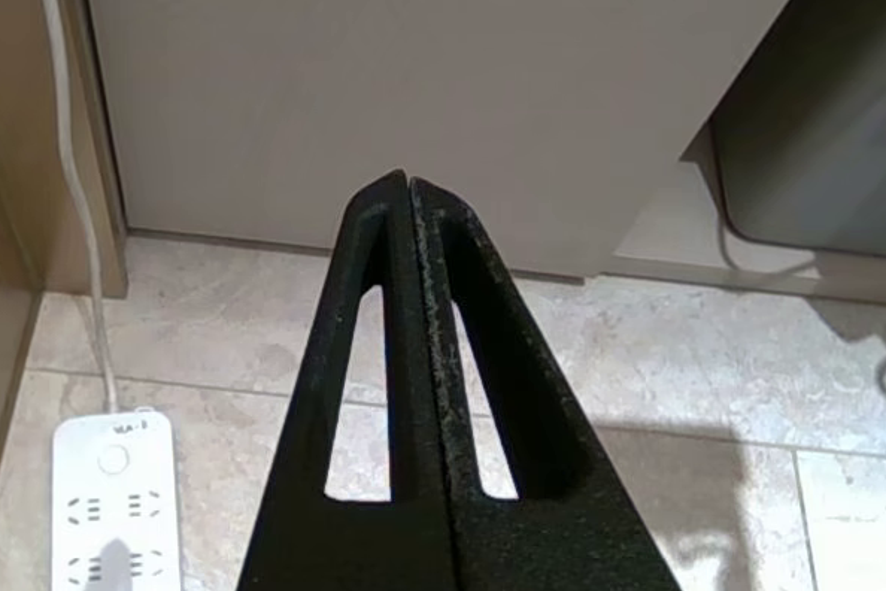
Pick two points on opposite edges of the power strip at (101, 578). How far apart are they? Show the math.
Real size ≈ 9.2 cm
Opposite edges: (51, 578), (181, 578)
Apparent size = 181 − 51 = 130 px
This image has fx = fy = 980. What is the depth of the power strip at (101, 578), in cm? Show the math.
Depth = focal length × real size ÷ apparent size = 980 × 9.2 ÷ 130 = 69.4 cm
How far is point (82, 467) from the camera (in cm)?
72.2
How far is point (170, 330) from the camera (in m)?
0.81
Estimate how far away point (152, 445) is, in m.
0.73
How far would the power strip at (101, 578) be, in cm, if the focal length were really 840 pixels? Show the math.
Depth = focal length × real size ÷ apparent size = 840 × 9.2 ÷ 130 = 59.4 cm
